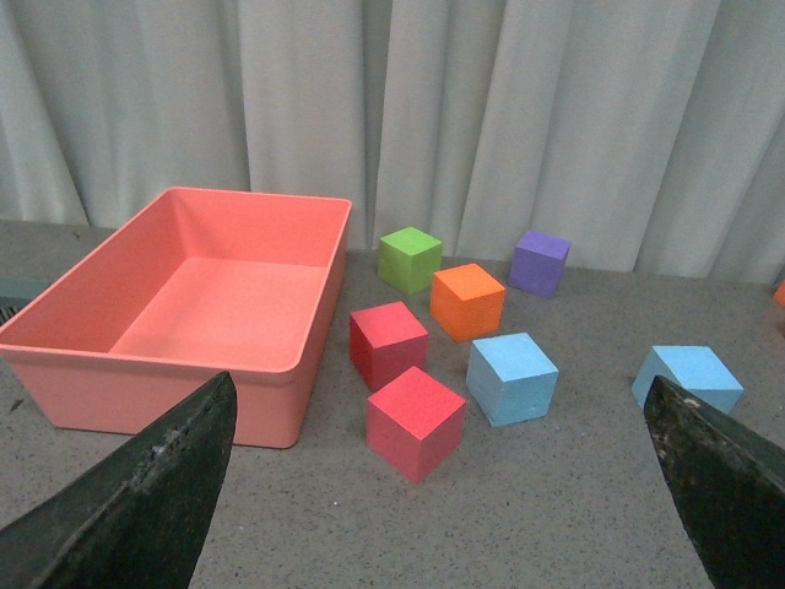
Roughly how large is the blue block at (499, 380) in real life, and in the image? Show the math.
True size ≈ 8.8 cm
Edges: (468, 385), (556, 372)
Size in pixels = √((556 − 468)² + (385 − 372)²) = 89 px
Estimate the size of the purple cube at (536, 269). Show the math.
True size ≈ 7.8 cm
Edges: (530, 291), (546, 235)
Size in pixels = √((546 − 530)² + (291 − 235)²) = 58 px
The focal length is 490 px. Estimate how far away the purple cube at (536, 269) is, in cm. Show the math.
Depth = focal length × true size ÷ size in pixels = 490 × 7.8 ÷ 58 = 65.9 cm
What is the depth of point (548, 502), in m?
0.40
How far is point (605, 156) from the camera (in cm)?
63.6
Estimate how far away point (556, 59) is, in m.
0.58
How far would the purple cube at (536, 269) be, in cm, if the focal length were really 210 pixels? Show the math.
Depth = focal length × true size ÷ size in pixels = 210 × 7.8 ÷ 58 = 28.2 cm
